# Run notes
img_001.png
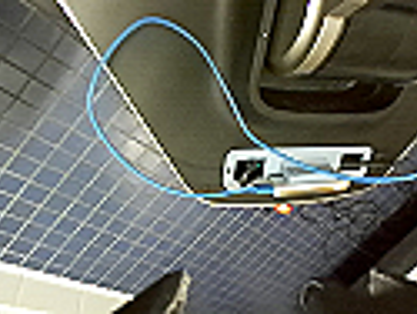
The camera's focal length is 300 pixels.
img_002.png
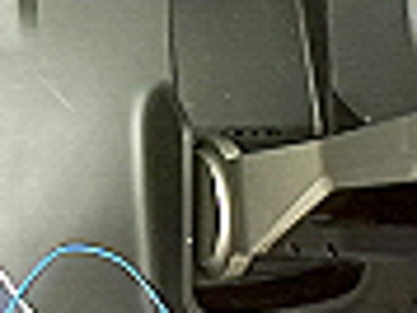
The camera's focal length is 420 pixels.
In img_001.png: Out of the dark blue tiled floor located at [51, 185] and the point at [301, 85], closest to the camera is the point at [301, 85].
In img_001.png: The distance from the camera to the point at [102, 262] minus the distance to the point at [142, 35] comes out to 20.5 inches.
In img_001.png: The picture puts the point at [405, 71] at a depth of 11.2 inches.
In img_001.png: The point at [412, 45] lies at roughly 10.2 inches from the camera.
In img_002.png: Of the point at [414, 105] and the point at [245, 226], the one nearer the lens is the point at [245, 226].
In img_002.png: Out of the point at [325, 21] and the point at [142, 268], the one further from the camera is the point at [325, 21].
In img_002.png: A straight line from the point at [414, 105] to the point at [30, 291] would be 18.7 inches long.
